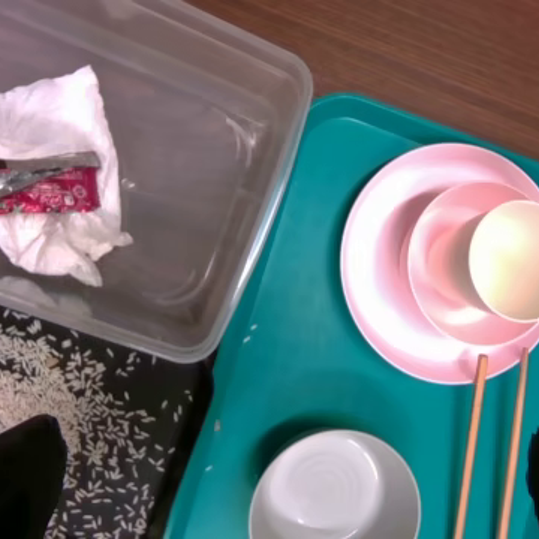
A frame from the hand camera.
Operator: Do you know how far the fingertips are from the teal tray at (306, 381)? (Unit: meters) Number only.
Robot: 0.285
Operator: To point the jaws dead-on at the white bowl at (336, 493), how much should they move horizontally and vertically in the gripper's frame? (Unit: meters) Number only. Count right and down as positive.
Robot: [0.028, 0.246]
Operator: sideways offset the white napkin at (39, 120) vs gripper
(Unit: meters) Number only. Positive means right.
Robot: -0.172
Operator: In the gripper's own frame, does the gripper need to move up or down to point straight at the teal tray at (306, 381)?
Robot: down
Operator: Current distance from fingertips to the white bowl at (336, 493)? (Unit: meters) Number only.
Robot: 0.312
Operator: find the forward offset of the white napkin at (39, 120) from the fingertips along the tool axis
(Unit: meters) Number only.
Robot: 0.259
